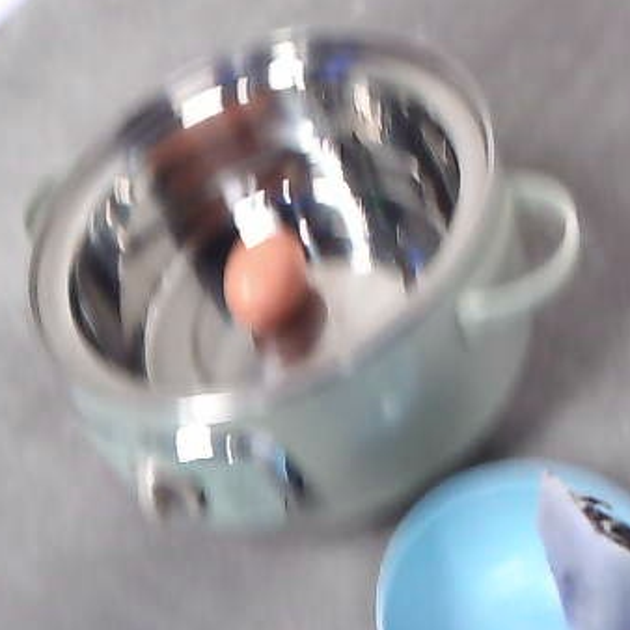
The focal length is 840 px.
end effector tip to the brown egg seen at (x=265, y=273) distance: 313 millimetres
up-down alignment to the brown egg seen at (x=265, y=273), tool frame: down 49 millimetres
